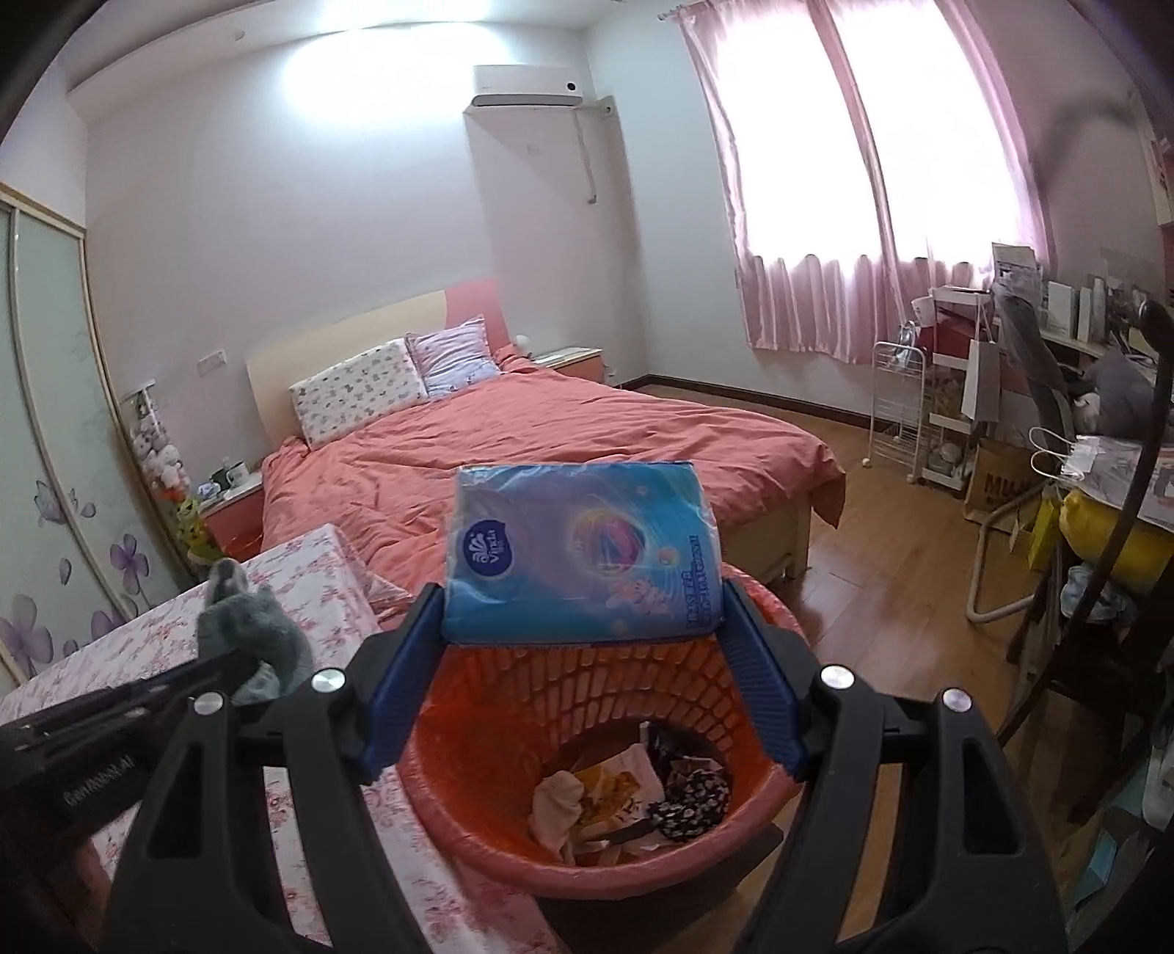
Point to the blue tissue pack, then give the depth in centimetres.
(580, 551), 11.6 centimeters

